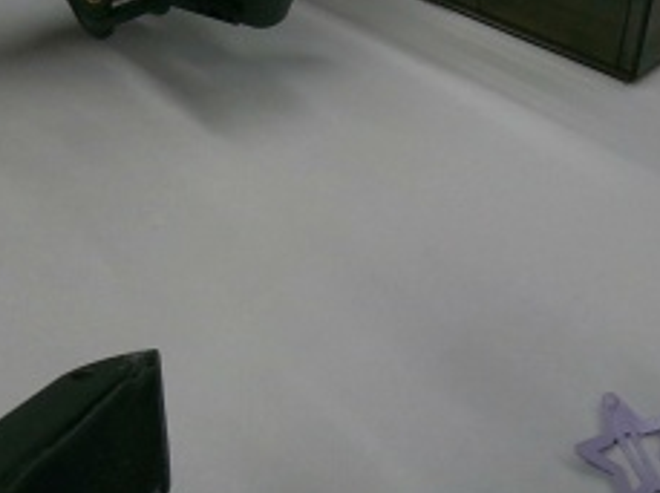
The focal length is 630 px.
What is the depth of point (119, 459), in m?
0.075
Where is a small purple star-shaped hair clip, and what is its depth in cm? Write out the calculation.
Pixel: (623, 428)
Endpoints: (619, 399), (654, 490)
Span in the image = √((654 − 619)² + (490 − 399)²) = 97 px
Actual span ≈ 2.3 cm
Depth = focal length × actual span / span in the image = 630 × 2.3 / 97 = 14.9 cm
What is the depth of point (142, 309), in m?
0.190
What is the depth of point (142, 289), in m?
0.195
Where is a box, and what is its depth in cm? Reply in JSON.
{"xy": [615, 21], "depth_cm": 22.6}
